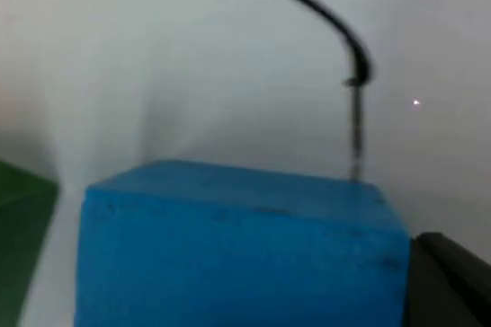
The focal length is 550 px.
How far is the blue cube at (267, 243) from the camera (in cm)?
9.3
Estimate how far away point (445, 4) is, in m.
0.125
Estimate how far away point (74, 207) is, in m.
0.142
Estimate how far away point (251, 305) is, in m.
0.093
